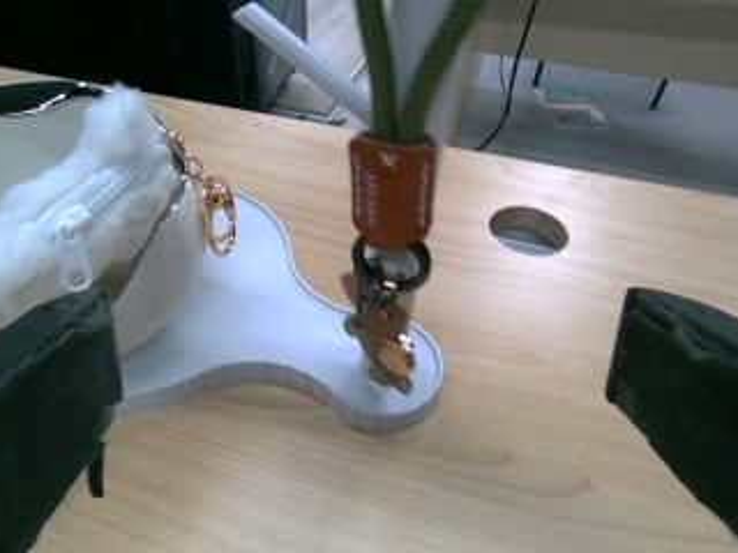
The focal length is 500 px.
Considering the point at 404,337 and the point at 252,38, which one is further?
the point at 252,38

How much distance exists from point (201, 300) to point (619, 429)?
21.0 centimetres

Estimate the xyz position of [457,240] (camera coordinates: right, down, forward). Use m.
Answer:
(0.055, -0.023, 0.325)

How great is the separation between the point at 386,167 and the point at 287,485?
141 mm

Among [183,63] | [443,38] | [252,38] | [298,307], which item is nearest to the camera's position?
[443,38]

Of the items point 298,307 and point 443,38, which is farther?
point 298,307

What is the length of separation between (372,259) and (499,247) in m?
0.167

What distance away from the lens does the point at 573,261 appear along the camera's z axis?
31.7 cm

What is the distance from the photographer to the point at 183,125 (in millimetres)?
410

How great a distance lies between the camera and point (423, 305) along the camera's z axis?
284mm

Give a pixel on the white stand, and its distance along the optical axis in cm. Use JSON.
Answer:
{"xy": [294, 344], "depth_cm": 24.2}

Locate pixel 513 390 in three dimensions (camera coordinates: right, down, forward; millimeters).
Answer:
(69, 55, 249)

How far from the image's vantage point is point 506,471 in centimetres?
22.0

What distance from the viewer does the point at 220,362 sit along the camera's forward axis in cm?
23.1

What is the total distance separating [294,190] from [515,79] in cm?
185.9

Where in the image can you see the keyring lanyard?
[393, 190]

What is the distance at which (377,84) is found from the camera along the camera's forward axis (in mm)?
136

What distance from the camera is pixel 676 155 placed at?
164.4cm

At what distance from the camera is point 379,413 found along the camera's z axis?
0.219 m
